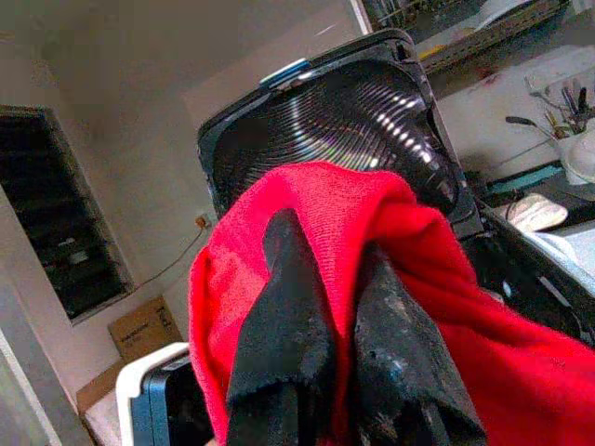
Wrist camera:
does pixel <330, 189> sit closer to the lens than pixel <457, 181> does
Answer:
Yes
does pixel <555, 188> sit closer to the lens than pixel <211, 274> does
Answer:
No
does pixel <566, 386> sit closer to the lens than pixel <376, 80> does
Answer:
Yes
